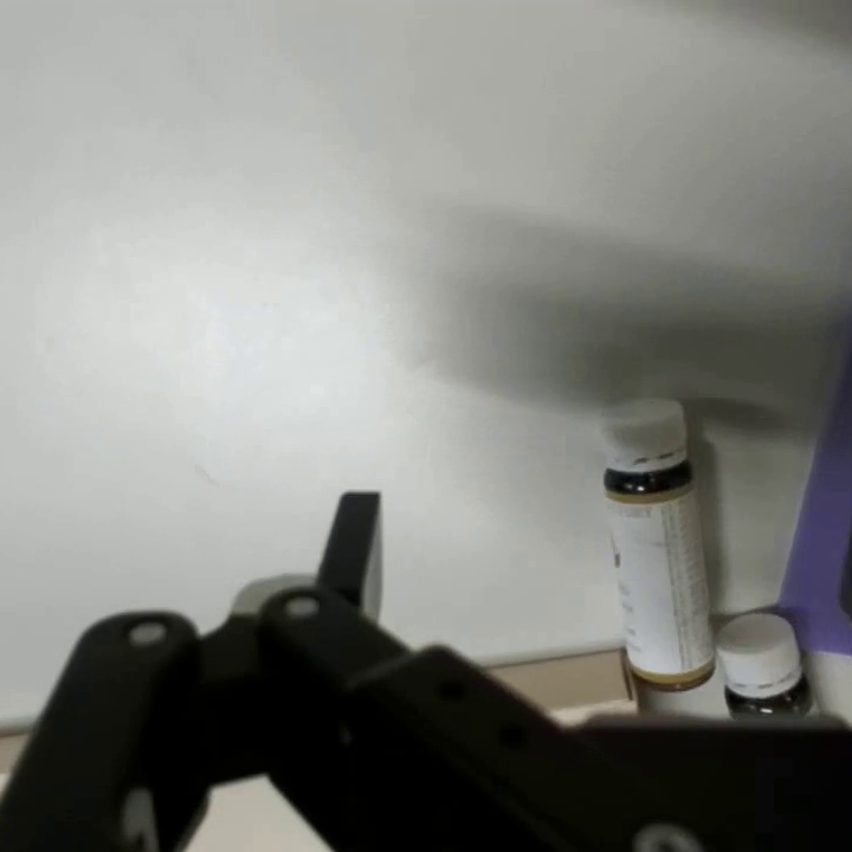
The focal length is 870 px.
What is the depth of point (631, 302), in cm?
23.3
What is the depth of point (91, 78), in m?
0.229
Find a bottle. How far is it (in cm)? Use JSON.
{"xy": [649, 475], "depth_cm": 22.9}
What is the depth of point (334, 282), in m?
0.239
